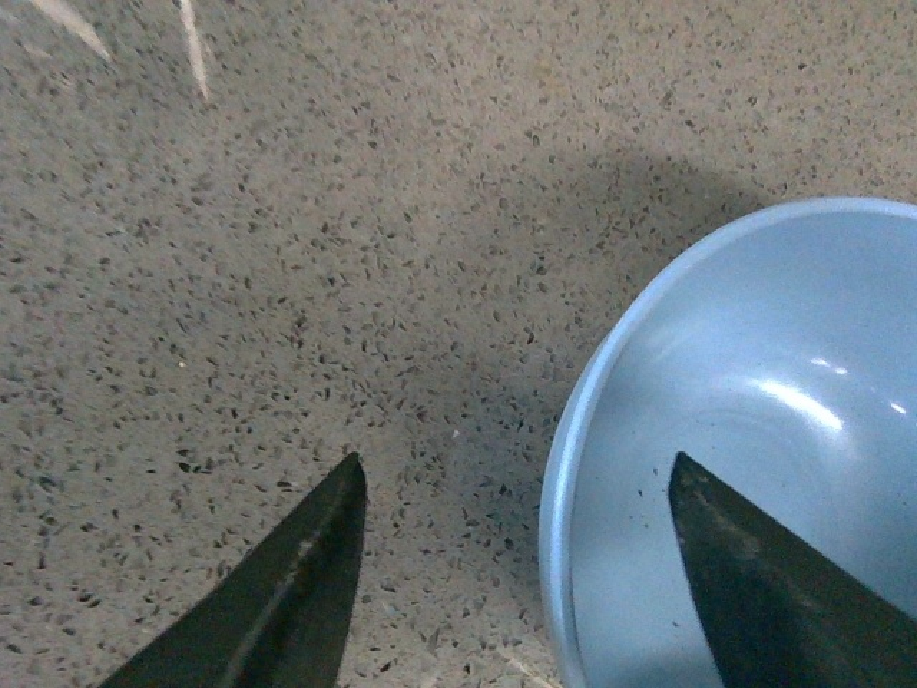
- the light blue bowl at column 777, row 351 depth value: 142 mm.
